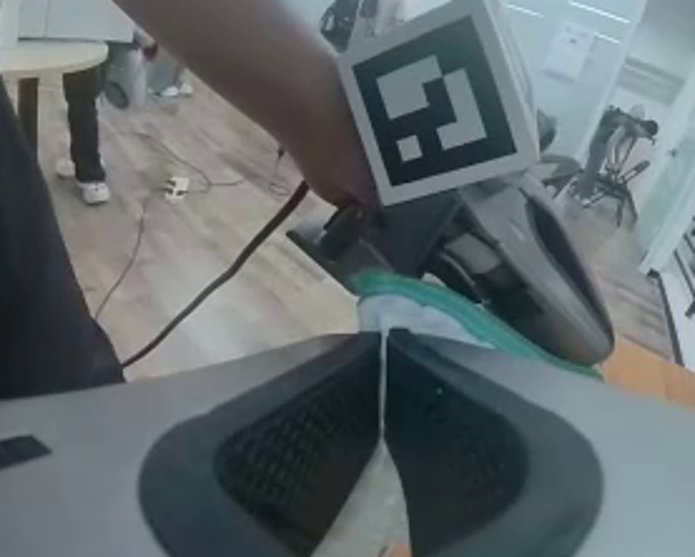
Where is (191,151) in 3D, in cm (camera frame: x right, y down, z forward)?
(-101.1, -75.2, 225.5)

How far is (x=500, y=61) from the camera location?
102 mm

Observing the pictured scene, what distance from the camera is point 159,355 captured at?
1199mm

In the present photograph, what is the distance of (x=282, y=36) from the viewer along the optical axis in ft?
0.486

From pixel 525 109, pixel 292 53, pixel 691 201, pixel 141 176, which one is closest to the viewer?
pixel 525 109

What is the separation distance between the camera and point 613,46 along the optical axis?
7.028ft

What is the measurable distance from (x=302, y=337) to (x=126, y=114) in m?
2.132

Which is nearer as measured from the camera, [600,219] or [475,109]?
[475,109]

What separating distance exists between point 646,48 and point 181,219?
13.271 ft

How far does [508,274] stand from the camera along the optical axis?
0.162 meters

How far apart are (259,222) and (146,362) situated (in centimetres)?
96.0

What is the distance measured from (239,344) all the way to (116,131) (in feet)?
5.788

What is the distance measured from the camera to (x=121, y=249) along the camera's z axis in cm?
146.1

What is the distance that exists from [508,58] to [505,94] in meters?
0.012

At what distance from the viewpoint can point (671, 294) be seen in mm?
2268

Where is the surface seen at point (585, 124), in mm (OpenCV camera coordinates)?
(1938, -1134, 2521)

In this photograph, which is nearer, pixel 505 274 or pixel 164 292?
pixel 505 274

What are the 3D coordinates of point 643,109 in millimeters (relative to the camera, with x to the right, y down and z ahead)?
(2902, -1446, 2780)

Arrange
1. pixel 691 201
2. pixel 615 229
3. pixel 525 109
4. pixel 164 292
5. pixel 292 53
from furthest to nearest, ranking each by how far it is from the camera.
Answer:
pixel 615 229 → pixel 691 201 → pixel 164 292 → pixel 292 53 → pixel 525 109

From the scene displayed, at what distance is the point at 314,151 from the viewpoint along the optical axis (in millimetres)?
180

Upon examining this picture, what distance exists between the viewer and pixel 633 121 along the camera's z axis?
278.0 cm

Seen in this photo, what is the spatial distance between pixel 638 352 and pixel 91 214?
1919mm
